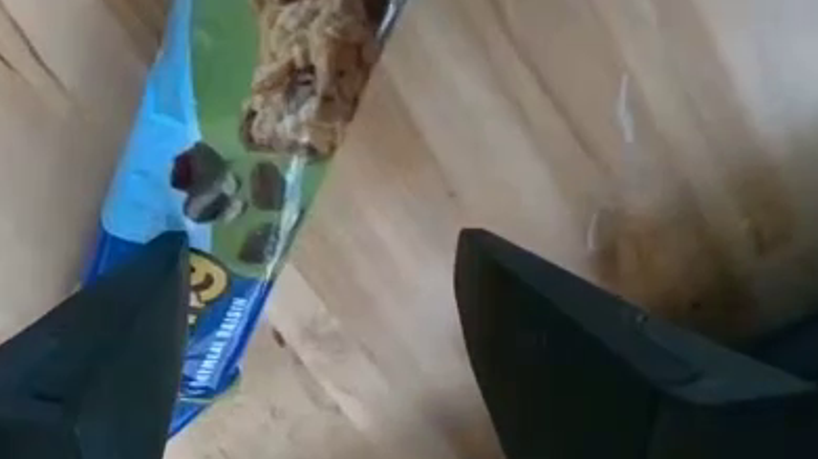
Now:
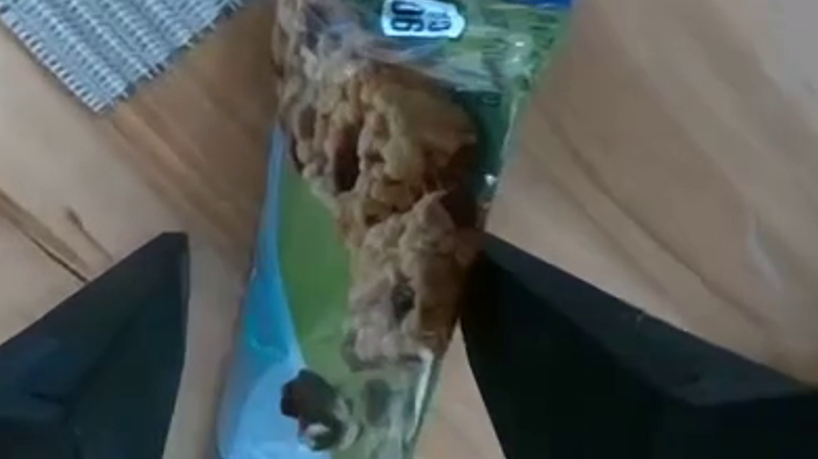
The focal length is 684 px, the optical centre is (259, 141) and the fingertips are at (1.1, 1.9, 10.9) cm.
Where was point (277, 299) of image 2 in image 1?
[182, 71]
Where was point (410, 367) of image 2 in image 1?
[302, 155]
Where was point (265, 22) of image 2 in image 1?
out of view
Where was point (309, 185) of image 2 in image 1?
out of view
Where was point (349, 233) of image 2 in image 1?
[263, 9]
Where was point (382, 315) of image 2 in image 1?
[283, 98]
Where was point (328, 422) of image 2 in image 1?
[213, 195]
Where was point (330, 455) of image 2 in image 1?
[211, 228]
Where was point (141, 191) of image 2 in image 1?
out of view
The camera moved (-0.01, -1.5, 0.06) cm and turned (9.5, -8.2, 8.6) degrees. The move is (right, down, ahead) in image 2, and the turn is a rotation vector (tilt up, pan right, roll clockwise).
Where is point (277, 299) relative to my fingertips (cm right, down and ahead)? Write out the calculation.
In image 1: (182, 71)
Lens distortion: small
Corrected for the turn = (182, 71) rotated by (-9.5, 8.2, -8.6) degrees = (279, 189)
Parallax in y = 189 − 299 = -110 px
Pixels from centre = 189 − 141 = 48 px
Depth = (focal length × move down − pixels from centre × move ahead) ÷ parallax = (684 × (-1.5) − 48 × 0.06) ÷ (-110) = (-1026 − 2.88) ÷ (-110) = -1028.88 ÷ (-110) = 9.4 cm
Right of the camera = (x − centre x) × depth ÷ focal length = (277 − 259) × 9.4 ÷ 684 = 0.2 cm
Down from the camera = (y − centre y) × depth ÷ focal length = (299 − 141) × 9.4 ÷ 684 = 2.2 cm
Offset = (right, down, depth) − fingertips = (0.2, 2.2, 9.4) − (1.1, 1.9, 10.9) = (-0.9, 0.3, -1.5) cm
Between the fingers? yes
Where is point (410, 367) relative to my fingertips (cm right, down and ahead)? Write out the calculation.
In image 1: (302, 155)
Lens distortion: small
Corrected for the turn = (302, 155) rotated by (-9.5, 8.2, -8.6) degrees = (414, 257)
Parallax in y = 257 − 367 = -110 px
Pixels from centre = 257 − 141 = 116 px
Depth = (focal length × move down − pixels from centre × move ahead) ÷ parallax = (684 × (-1.5) − 116 × 0.06) ÷ (-110) = (-1026 − 6.96) ÷ (-110) = -1032.96 ÷ (-110) = 9.4 cm
Right of the camera = (x − centre x) × depth ÷ focal length = (410 − 259) × 9.4 ÷ 684 = 2.1 cm
Down from the camera = (y − centre y) × depth ÷ focal length = (367 − 141) × 9.4 ÷ 684 = 3.1 cm
Offset = (right, down, depth) − fingertips = (2.1, 3.1, 9.4) − (1.1, 1.9, 10.9) = (1.0, 1.2, -1.5) cm
Between the fingers? yes
